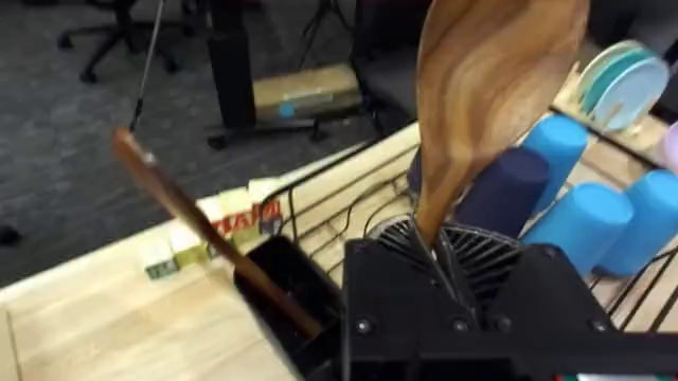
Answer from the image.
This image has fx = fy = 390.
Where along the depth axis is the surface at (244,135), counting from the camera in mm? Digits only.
1845

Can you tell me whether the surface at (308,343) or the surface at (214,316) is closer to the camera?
surface at (308,343)

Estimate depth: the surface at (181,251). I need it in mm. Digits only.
394

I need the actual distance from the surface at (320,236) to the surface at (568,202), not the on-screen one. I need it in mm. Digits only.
255

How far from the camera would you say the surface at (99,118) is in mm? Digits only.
1857

